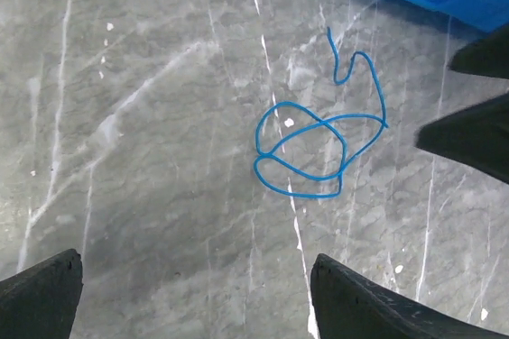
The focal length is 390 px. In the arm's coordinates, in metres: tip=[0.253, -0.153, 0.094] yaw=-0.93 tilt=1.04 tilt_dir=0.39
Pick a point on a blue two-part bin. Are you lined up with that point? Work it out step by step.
Blue two-part bin: at (482, 15)
Going straight down, the gripper lands at: (145, 256)
Gap right in the image ≈ 0.246 m
Gap up in the image ≈ 0.187 m
Image right, in the arm's axes = (cos(yaw), sin(yaw)) = (cos(-0.93), sin(-0.93)) = (0.598, -0.802)
Image up, in the arm's axes = (-sin(yaw), cos(yaw)) = (0.802, 0.598)
Move = gap right · image right + gap up · image up = 0.246 · (0.598, -0.802) + 0.187 · (0.802, 0.598) = (0.297, -0.085) m
Goal = tip + move = (0.253, -0.153) + (0.297, -0.085) = (0.550, -0.238) m
Distance to move = √(0.297² + (-0.085)²) = 0.309 m
Lined up (within 0.02 m)? 0.309 ≥ 0.02, so no
